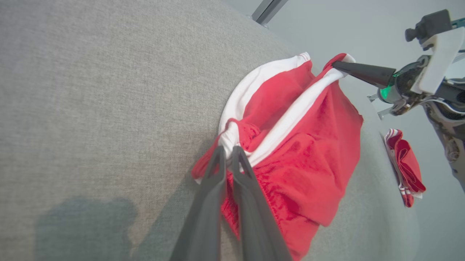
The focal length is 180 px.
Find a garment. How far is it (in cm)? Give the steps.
Position in the image: (412, 189)
Edge pixels: (394, 129), (415, 197)
Apparent span = sqrt((415 - 394)^2 + (197 - 129)^2) = 71 px
True span: about 15.7 cm
Depth = focal length * true span / apparent span = 180 * 15.7 / 71 = 39.8 cm
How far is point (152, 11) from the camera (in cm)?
16.5
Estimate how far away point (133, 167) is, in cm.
10.7
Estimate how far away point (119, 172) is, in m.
0.102
